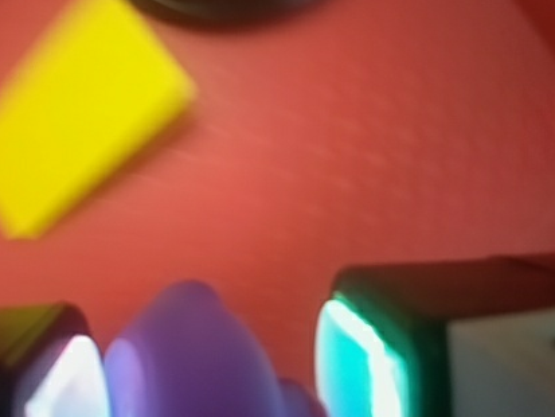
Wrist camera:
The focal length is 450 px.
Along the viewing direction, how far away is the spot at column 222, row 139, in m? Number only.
0.124
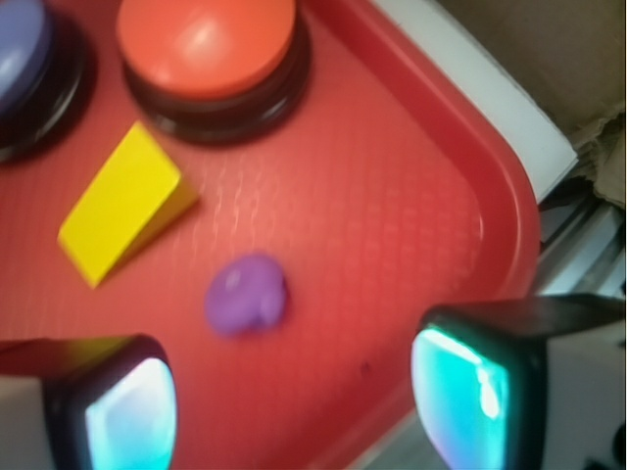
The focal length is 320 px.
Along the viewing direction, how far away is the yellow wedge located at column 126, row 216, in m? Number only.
0.127
